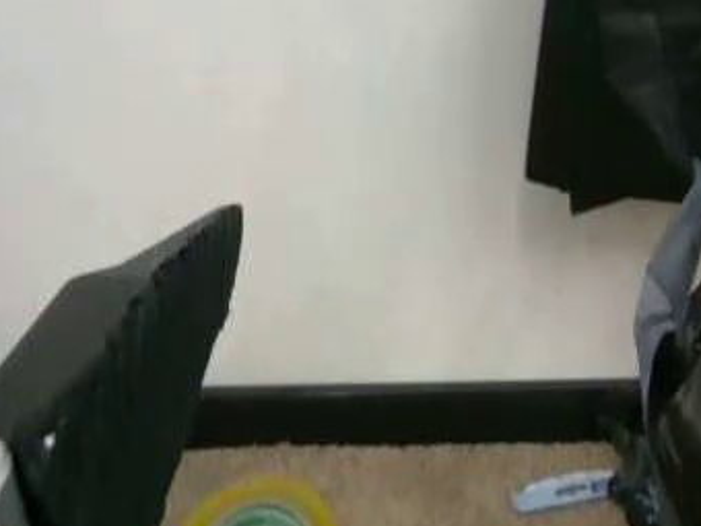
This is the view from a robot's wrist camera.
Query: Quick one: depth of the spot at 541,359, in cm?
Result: 61.5 cm
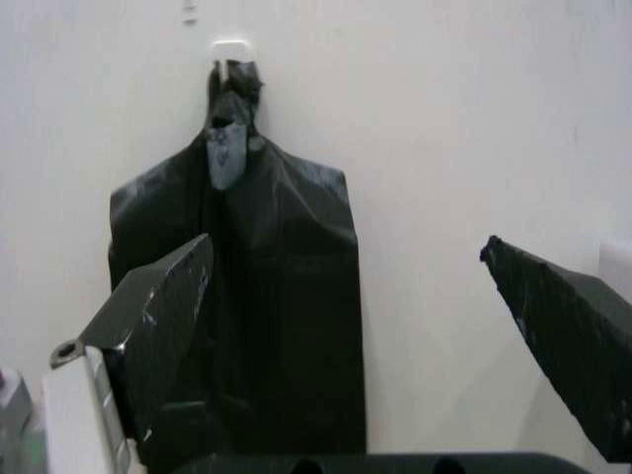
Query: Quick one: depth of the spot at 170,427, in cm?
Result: 42.8 cm
